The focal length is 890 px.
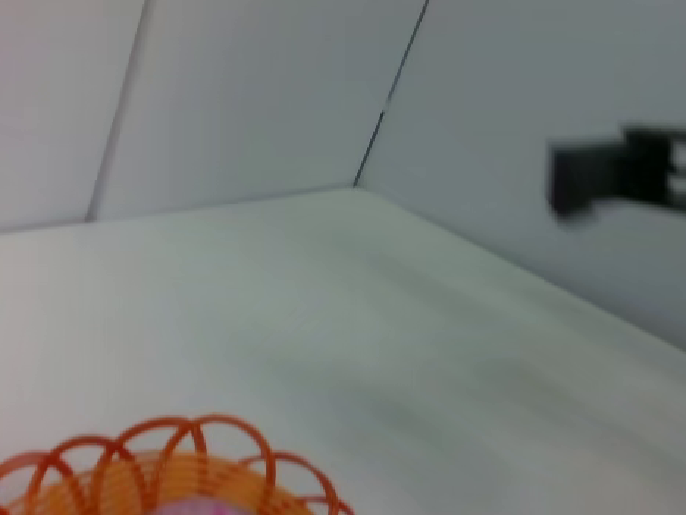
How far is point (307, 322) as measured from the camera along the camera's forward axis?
0.576 meters

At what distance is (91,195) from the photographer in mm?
586

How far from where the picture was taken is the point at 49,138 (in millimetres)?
527

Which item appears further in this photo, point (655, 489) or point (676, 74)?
point (676, 74)

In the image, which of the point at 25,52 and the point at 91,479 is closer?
the point at 91,479

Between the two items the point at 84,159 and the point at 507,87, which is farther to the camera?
the point at 507,87

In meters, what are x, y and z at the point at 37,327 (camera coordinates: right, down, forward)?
(-0.154, 0.036, 0.450)

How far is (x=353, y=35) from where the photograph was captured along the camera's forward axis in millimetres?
774

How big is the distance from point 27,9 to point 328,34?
1.026ft

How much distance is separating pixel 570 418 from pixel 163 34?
35.9cm

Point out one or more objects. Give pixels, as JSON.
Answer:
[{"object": "basket", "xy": [25, 509]}]

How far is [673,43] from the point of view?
79.5 centimetres

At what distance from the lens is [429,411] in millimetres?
524

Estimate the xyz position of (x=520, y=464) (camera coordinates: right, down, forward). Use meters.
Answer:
(0.100, 0.117, 0.505)

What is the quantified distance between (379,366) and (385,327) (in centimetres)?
6.2

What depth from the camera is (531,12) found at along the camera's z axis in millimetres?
844

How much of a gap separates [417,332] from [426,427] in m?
0.129

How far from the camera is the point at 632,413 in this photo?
0.631 m
